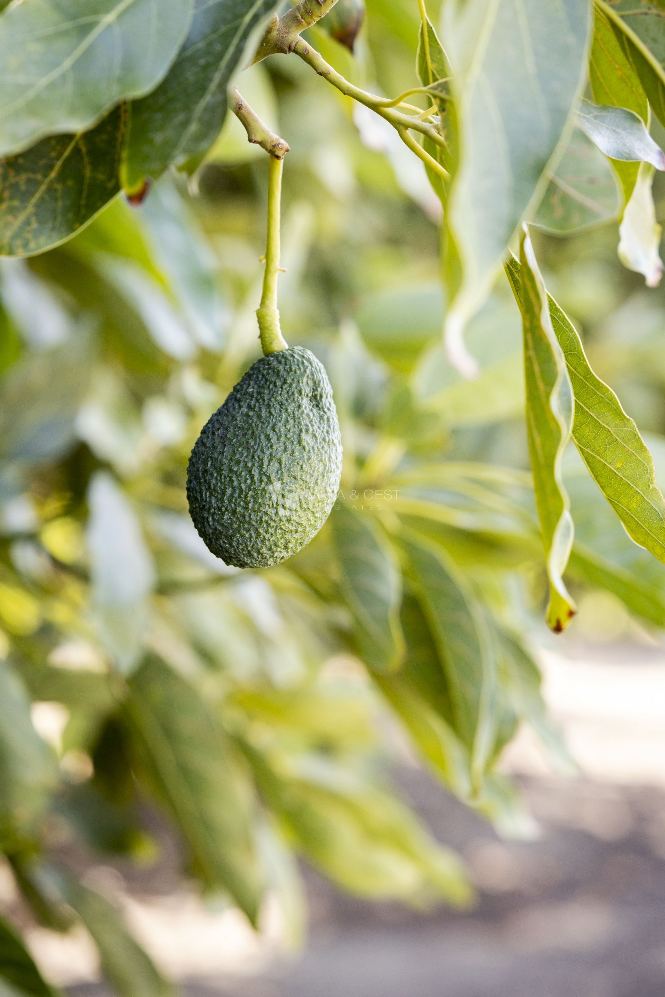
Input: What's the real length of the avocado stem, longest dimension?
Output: 3.4 inches
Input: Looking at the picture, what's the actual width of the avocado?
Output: 2.5 inches
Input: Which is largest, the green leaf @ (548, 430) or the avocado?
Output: the green leaf
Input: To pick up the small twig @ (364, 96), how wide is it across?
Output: 0.2 inches
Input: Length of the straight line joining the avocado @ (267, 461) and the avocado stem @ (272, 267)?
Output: 3.2 inches
